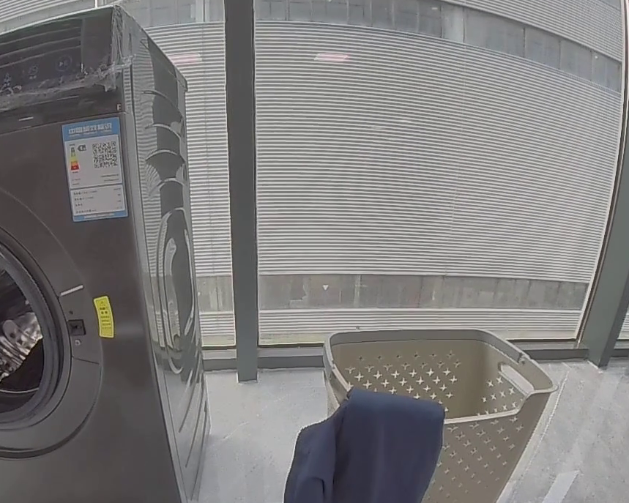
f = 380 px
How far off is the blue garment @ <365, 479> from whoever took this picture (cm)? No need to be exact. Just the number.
45
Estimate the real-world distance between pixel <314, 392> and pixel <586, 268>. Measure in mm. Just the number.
1287
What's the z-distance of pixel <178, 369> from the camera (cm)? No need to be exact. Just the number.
57
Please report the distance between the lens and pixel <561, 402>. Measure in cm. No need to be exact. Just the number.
112
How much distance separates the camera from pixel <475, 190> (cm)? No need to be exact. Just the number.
133
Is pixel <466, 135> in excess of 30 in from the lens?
yes
